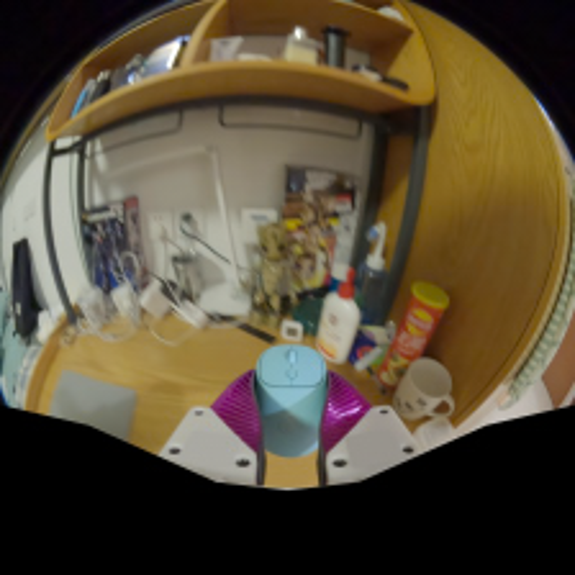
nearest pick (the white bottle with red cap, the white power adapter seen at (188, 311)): white bottle with red cap
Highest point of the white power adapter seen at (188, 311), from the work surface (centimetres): 4.5
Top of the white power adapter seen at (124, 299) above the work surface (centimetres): 6.2
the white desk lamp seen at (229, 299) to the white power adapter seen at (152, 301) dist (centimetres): 20.8
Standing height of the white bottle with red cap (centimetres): 16.3
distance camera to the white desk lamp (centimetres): 58.9
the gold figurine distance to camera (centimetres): 52.6
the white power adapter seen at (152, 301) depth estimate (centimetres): 48.6
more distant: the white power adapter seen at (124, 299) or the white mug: white power adapter
